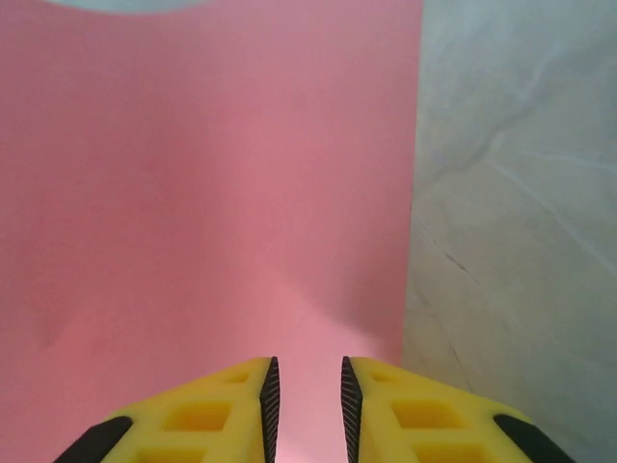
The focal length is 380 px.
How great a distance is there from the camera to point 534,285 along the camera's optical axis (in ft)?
0.224

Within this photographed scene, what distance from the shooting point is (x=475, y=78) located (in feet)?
0.220

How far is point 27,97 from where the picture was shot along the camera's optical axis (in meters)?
0.108

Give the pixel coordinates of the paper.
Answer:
(211,174)

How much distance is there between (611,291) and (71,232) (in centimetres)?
13.1

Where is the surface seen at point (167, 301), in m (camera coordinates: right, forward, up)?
(-0.040, 0.111, -0.020)

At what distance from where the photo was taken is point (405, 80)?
7.5 cm

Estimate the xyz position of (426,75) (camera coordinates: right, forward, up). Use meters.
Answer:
(0.024, 0.073, 0.030)

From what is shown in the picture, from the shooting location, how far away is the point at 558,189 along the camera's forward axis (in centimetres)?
6.2

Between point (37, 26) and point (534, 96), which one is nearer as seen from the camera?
point (534, 96)

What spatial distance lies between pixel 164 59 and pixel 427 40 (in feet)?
0.212

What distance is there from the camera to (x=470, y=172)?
0.072 meters

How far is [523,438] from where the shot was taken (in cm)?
5.5

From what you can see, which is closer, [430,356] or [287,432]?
[430,356]

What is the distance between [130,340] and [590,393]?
115 millimetres

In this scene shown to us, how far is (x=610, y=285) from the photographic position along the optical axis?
0.061 m

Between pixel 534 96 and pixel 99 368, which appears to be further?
pixel 99 368
